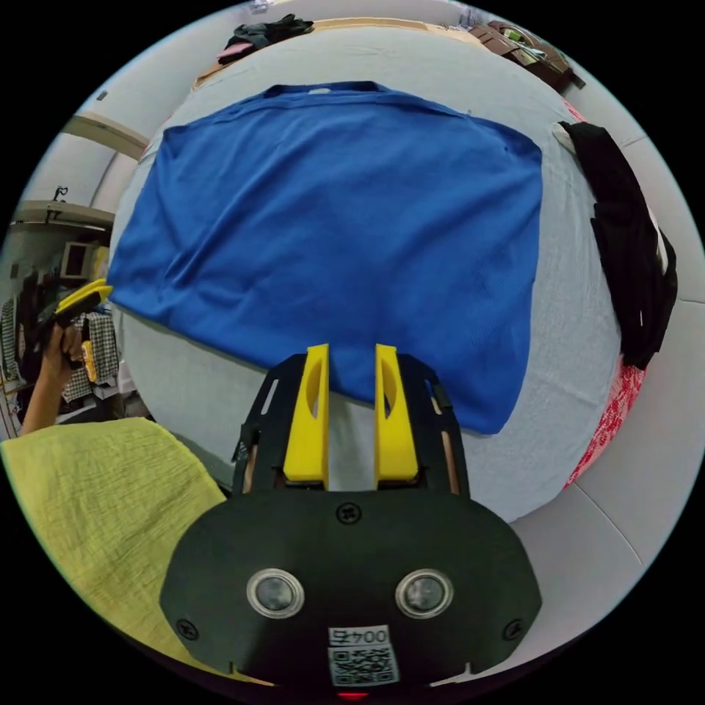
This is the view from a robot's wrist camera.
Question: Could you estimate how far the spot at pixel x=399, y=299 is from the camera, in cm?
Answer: 20.6 centimetres

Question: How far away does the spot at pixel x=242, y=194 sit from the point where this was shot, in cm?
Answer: 20.0 centimetres

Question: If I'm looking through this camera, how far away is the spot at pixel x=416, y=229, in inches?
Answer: 7.5 inches

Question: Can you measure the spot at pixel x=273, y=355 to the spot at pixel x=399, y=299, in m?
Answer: 0.153 metres

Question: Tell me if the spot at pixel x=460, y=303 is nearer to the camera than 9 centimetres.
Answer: no

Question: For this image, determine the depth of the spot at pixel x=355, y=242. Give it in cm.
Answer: 20.2 centimetres

